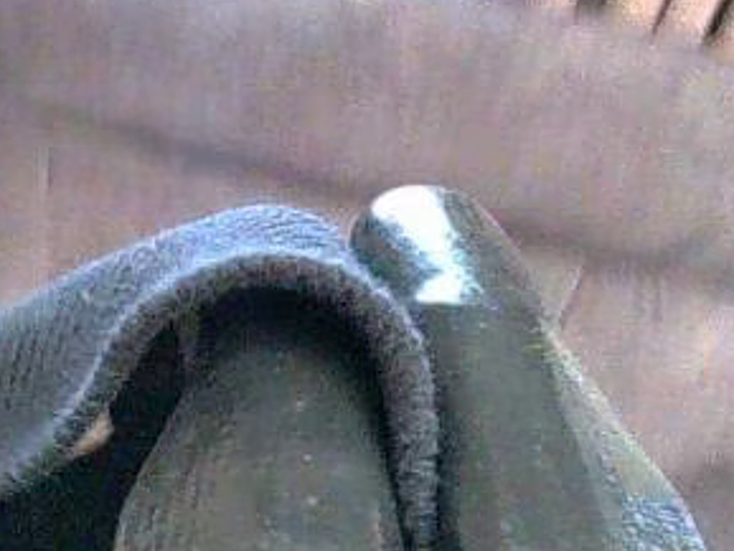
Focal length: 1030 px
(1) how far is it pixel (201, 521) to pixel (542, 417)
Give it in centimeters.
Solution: 2.2 cm
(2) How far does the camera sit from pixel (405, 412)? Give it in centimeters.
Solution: 6.3 cm
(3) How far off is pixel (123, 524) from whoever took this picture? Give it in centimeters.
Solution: 6.2 cm
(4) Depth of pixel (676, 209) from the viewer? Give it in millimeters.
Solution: 1012 mm
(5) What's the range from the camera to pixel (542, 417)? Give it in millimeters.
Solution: 65 mm
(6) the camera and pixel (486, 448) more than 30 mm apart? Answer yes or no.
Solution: yes
